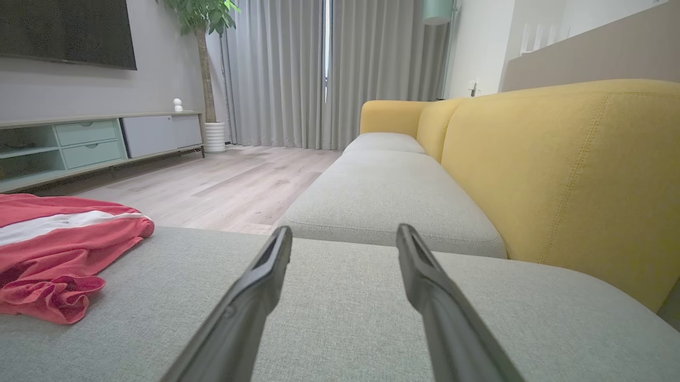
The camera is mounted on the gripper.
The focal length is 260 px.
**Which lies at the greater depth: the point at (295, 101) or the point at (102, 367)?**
point at (295, 101)

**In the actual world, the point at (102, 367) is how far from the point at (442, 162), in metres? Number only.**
1.55

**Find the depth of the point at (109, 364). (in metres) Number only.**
0.22

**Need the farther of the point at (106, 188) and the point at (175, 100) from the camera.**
point at (175, 100)

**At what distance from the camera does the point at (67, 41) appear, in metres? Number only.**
1.69

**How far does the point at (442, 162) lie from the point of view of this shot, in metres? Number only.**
1.49

